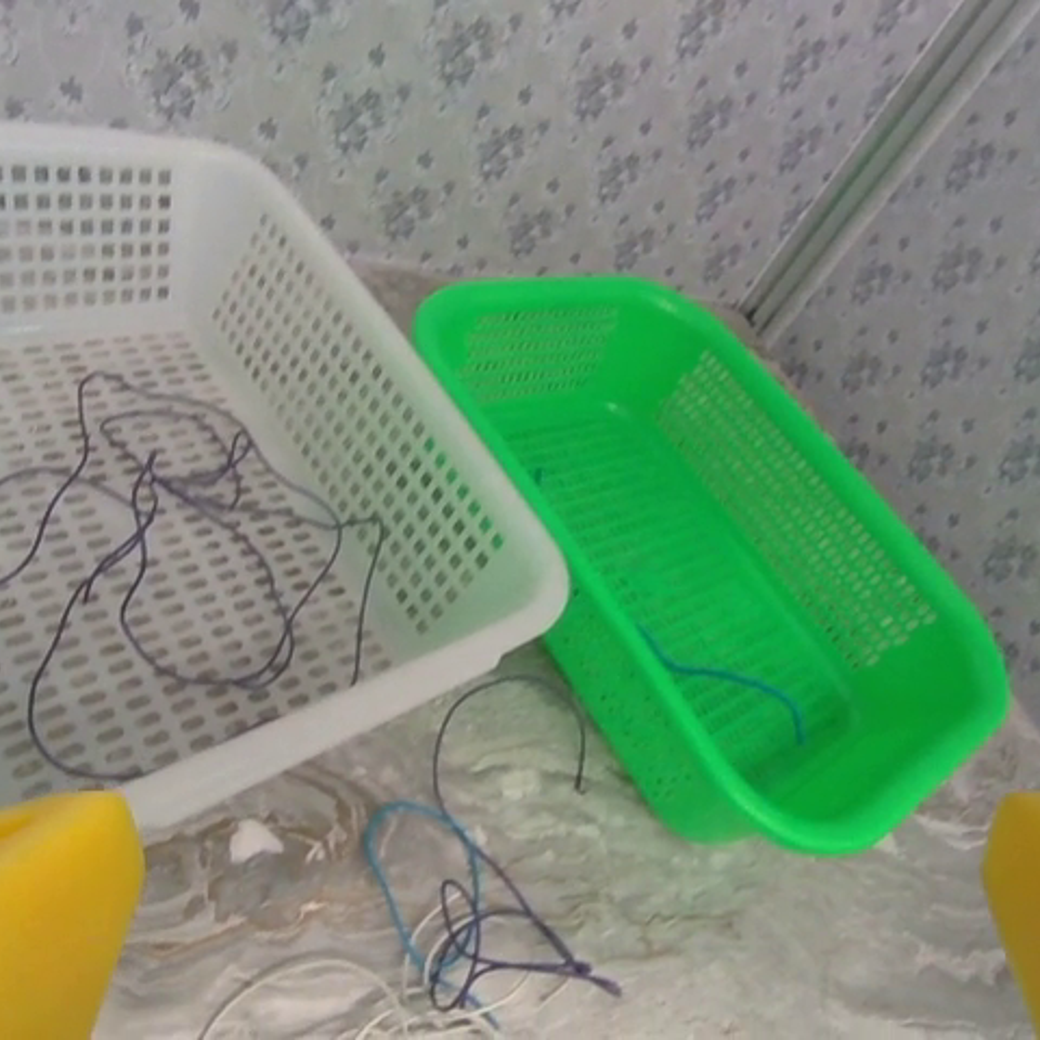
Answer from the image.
<question>For moving the green basket seen at (733, 547) to the white basket seen at (24, 258), state the direction in the image: up or down.</question>
<answer>up</answer>
<question>In terms of the image's left and right, which way does the green basket seen at (733, 547) go to reach the white basket seen at (24, 258)?</question>
<answer>left</answer>
